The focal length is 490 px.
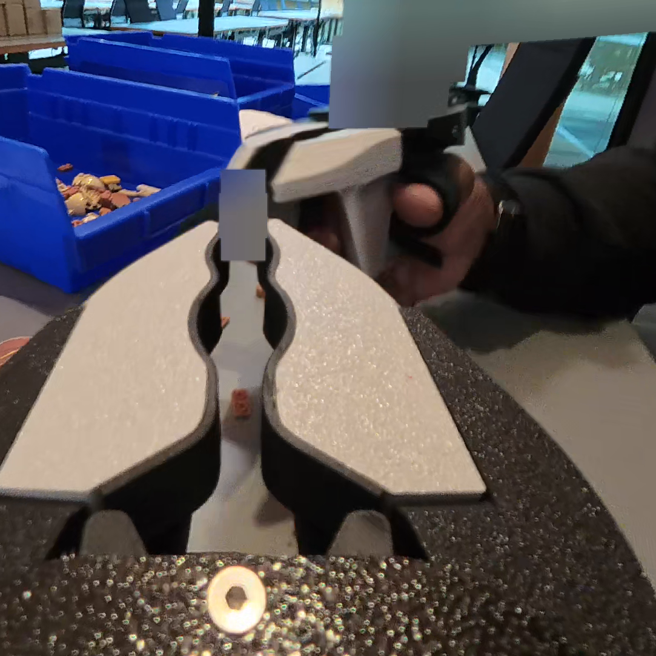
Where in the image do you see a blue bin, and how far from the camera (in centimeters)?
(14,239), 29.0 centimeters

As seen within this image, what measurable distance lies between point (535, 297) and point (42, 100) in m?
0.51

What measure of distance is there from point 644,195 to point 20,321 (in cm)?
41.4

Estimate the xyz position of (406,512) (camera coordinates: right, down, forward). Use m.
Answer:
(0.009, 0.022, 0.067)

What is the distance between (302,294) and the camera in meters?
0.10

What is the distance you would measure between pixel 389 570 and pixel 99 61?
2.477 ft

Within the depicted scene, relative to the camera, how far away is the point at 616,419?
29.7cm

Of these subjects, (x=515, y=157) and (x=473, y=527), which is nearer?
(x=473, y=527)

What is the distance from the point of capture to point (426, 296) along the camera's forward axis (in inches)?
11.70

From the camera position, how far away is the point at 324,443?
7.2 centimetres

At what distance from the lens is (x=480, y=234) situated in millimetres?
298

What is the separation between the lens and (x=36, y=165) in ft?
0.78

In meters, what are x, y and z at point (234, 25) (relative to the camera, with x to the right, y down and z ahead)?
(-0.899, -2.954, 4.333)

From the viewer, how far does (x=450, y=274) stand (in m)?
0.29

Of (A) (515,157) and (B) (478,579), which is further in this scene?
(A) (515,157)

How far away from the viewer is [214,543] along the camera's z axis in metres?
0.19

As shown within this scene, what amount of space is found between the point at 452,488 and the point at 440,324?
0.28 metres
